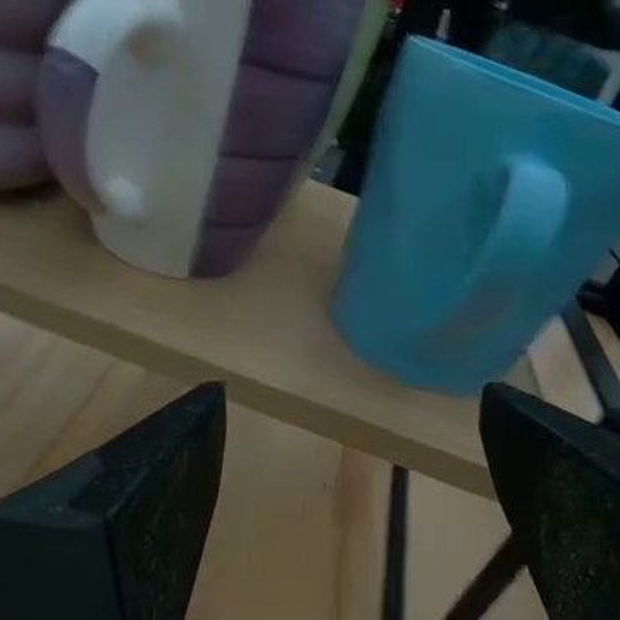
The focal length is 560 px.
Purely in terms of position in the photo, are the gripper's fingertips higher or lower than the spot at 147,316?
lower

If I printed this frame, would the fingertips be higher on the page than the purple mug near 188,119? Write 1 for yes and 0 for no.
0

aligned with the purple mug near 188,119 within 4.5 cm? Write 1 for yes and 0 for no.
0

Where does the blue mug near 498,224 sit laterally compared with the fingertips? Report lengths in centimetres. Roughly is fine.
right by 3

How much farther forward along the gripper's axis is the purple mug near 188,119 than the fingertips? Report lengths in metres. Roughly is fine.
0.07

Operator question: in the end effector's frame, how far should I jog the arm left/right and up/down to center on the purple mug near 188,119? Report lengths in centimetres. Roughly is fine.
left by 5 and up by 5

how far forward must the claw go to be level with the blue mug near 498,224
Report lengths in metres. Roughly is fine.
0.03

